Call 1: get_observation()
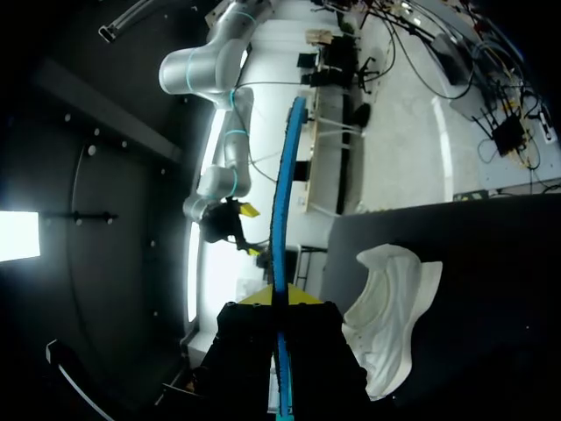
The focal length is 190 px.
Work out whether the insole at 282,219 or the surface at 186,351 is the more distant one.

The surface at 186,351.

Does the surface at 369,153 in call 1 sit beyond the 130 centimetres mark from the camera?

Yes.

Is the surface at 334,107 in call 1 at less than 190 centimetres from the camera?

No.

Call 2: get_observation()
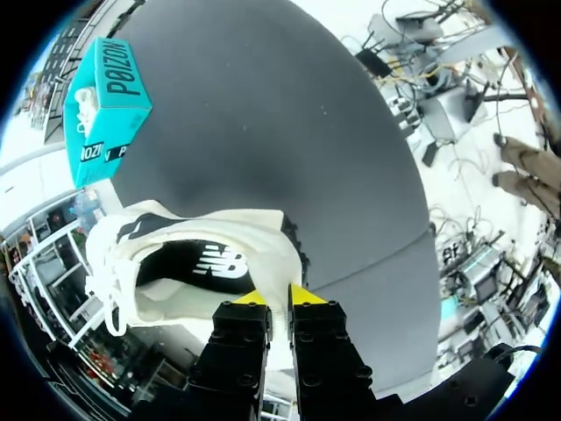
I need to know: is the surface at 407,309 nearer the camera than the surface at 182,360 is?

Yes.

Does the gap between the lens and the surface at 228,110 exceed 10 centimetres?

Yes.

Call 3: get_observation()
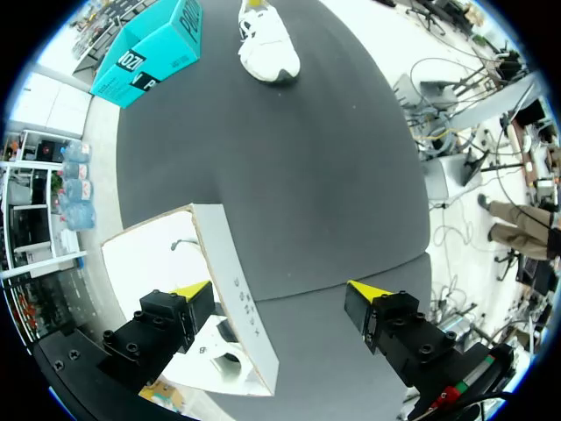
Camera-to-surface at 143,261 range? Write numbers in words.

Thirty-four centimetres.

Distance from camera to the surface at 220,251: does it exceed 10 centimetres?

Yes.

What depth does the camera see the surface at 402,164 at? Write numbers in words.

Twenty-nine centimetres.

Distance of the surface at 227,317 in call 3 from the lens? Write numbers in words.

Twenty-three centimetres.

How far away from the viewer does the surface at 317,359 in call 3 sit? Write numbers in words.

Thirty-two centimetres.

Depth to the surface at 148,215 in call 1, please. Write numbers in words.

Two hundred fifty-seven centimetres.

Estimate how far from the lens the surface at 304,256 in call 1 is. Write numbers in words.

Three hundred fourteen centimetres.

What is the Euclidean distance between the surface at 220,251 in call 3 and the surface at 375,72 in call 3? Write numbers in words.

Forty-eight centimetres.

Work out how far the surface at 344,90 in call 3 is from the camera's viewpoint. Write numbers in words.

Twenty-nine centimetres.

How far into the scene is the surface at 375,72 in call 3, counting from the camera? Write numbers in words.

Twenty-eight centimetres.

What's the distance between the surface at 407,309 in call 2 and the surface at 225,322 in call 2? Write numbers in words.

Fifty-four centimetres.

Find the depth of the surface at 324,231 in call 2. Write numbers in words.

Thirty-five centimetres.

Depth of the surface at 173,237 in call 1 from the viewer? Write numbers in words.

Three hundred three centimetres.

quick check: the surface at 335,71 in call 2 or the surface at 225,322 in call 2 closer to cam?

The surface at 225,322 in call 2.

